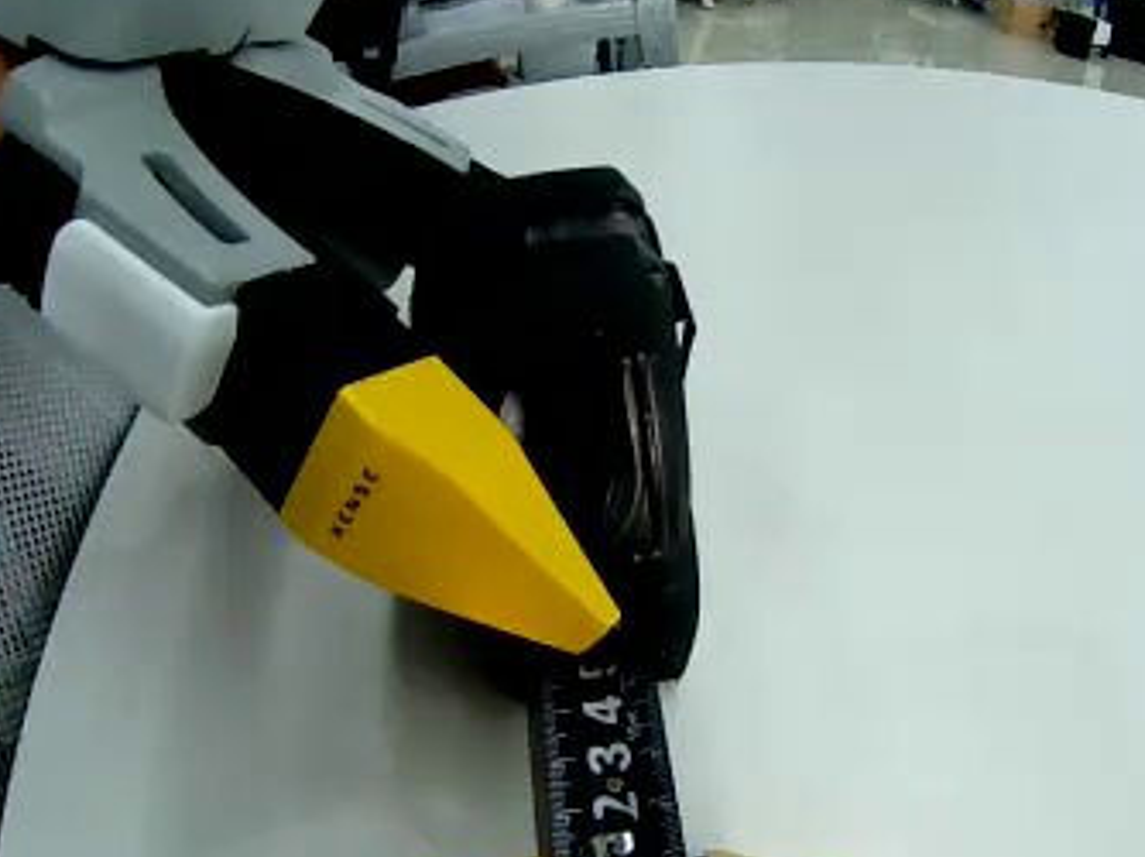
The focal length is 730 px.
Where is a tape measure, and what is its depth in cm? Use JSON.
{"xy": [605, 800], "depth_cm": 11.9}
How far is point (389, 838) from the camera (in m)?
0.13
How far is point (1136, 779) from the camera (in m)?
0.12
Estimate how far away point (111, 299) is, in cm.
7.9
